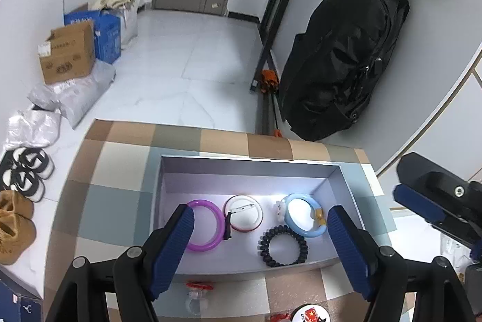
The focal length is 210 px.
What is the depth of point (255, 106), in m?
1.04
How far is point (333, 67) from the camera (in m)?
0.39
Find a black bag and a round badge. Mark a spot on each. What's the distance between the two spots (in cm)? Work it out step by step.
Black bag: pixel (335, 65), depth ≈ 38.7 cm
Round badge: pixel (245, 210), depth ≈ 21.9 cm
Difference in the image plane ≈ 29.4 cm
Depth difference = 38.7 − 21.9 = 16.8 cm
Straight-line distance = √(difference in the image plane² + depth difference²) = √(29.4² + 16.8²) = 33.9 cm
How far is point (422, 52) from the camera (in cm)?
29.6
